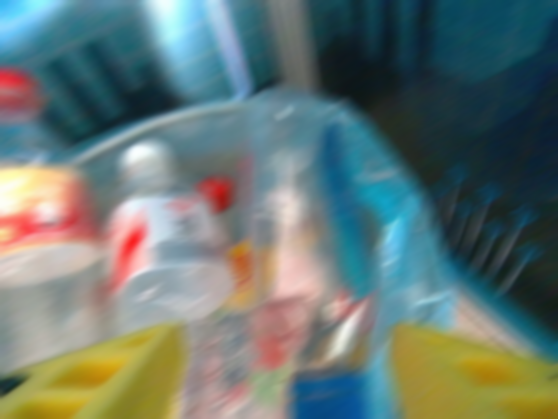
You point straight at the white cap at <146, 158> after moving 94 millimetres left and 3 millimetres up.
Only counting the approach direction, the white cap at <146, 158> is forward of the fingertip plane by 156 millimetres.
